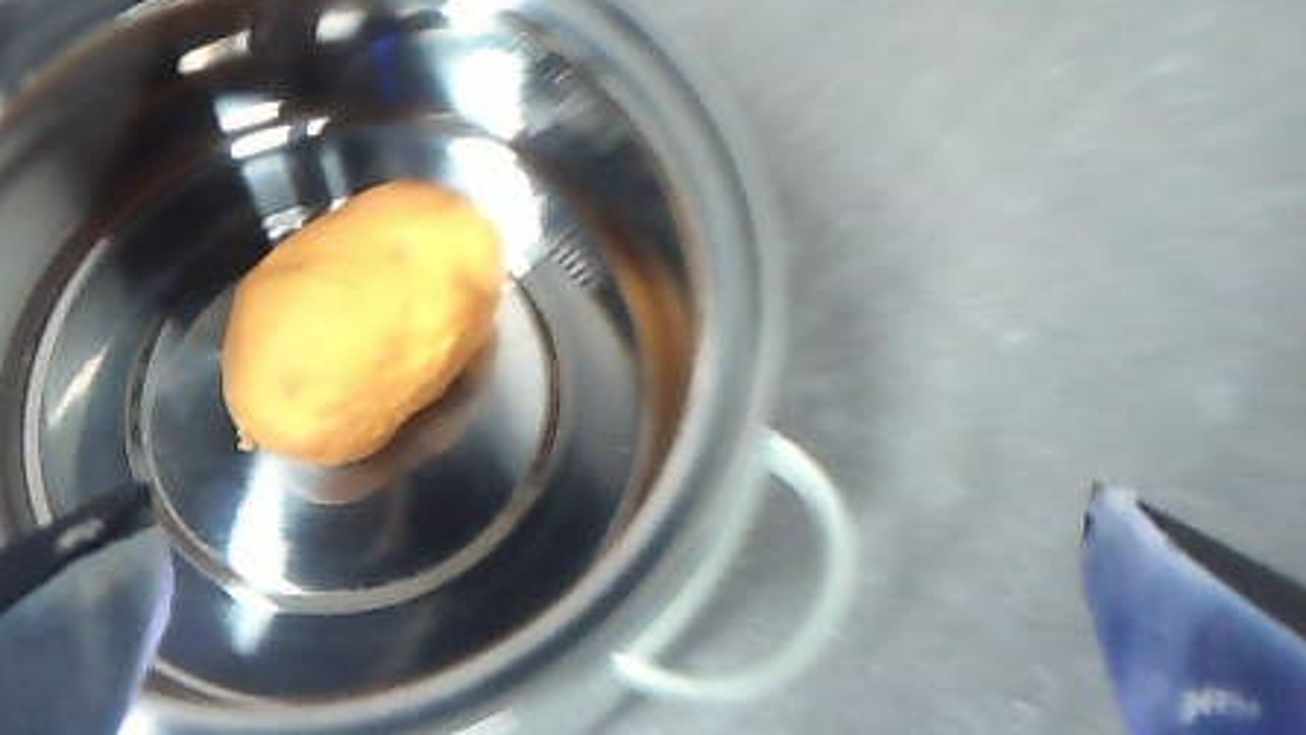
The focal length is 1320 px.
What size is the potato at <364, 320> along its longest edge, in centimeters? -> About 9.2 centimetres
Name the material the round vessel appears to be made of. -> It appears to be made of shiny metal, probably stainless steel.
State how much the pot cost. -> The photo can't show what the pot cost, so I can't tell.
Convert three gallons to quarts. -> 12 quarts
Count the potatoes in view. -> There is one potato in view.
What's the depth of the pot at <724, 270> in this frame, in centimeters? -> About 34.8 centimetres
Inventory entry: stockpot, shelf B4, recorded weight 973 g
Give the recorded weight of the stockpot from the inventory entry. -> The recorded weight of the stockpot is 973 g.
